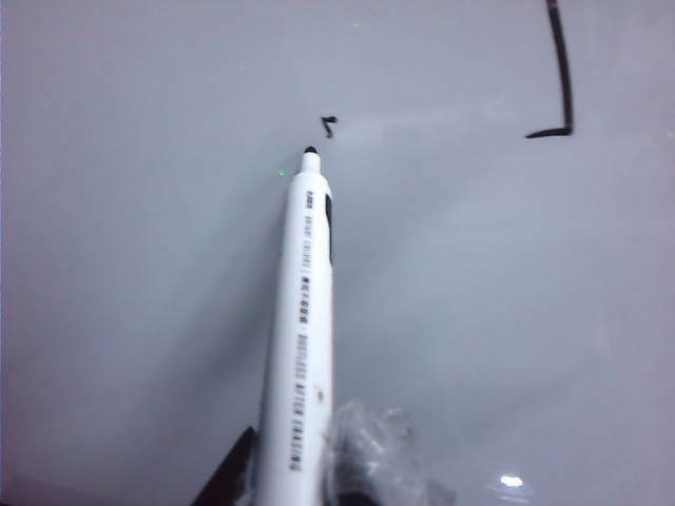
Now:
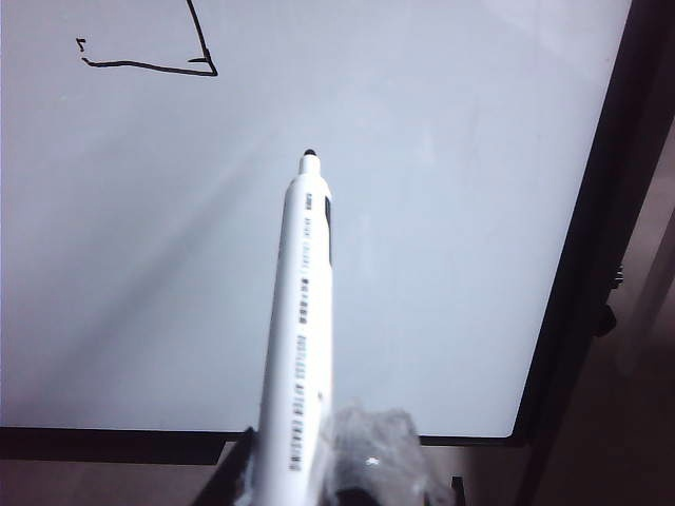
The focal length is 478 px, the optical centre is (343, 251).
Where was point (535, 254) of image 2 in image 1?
out of view
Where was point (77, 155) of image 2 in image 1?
hidden
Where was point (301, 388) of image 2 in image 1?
moved
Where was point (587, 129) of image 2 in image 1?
out of view
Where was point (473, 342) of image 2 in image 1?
out of view
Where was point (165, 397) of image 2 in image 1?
out of view
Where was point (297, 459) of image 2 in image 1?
moved
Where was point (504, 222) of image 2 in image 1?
out of view
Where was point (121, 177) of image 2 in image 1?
[368, 317]
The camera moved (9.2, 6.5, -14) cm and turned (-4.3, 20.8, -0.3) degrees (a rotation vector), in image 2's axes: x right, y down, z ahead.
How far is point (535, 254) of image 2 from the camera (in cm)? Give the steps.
Match in image 1: out of view, so can't triangulate
Depth by eye ≈ 36.9 cm
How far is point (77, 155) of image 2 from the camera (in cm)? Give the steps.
Match in image 1: hidden, so can't triangulate
Depth by eye ≈ 32.8 cm
